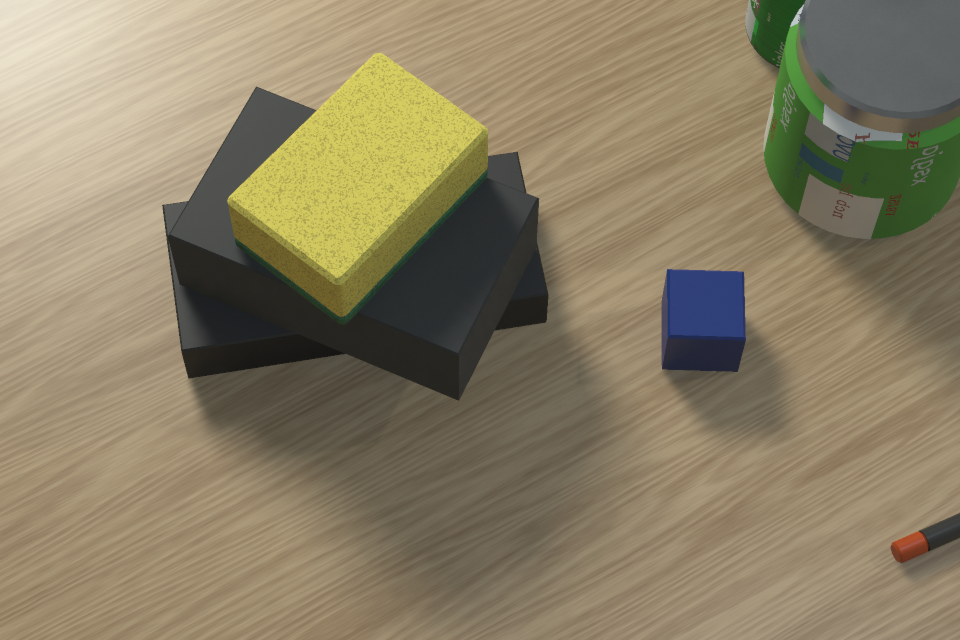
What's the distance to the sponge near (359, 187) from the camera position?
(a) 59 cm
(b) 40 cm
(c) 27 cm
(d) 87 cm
d
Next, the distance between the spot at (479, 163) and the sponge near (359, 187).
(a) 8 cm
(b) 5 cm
b
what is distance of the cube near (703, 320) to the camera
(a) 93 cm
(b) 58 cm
a
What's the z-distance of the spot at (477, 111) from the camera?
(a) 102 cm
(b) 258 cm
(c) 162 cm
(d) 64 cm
a
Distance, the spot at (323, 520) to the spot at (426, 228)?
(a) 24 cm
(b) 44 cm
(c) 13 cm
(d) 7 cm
c
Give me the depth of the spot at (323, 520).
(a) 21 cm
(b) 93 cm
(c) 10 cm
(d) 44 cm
b
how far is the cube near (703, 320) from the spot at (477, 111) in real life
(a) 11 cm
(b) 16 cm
b
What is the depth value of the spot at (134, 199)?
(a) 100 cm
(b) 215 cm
a
